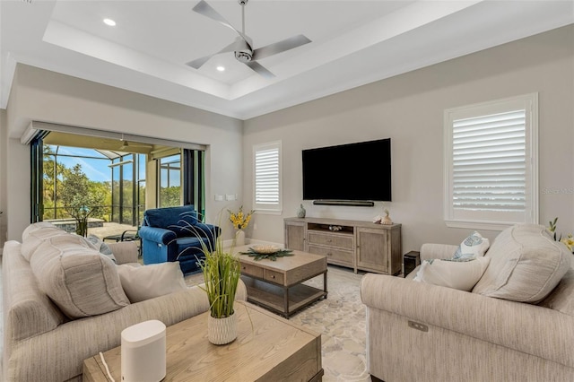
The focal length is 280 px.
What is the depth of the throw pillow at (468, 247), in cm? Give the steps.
Edges: (476, 231), (457, 260)
True size ~ 28.4 cm
Size in pixels = sqrt((476 - 457)**2 + (260 - 231)**2) = 35 px
Distance from the camera = focal length * true size / size in pixels = 280 * 28.4 / 35 = 227.2 cm
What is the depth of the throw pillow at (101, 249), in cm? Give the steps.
Edges: (87, 235), (116, 262)
True size ~ 33.4 cm
Size in pixels = sqrt((116 - 87)**2 + (262 - 235)**2) = 40 px
Distance from the camera = focal length * true size / size in pixels = 280 * 33.4 / 40 = 233.8 cm
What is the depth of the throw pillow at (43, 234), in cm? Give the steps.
Edges: (24, 258), (64, 229)
True size ~ 32.1 cm
Size in pixels = sqrt((64 - 24)**2 + (258 - 229)**2) = 49 px
Distance from the camera = focal length * true size / size in pixels = 280 * 32.1 / 49 = 183.4 cm
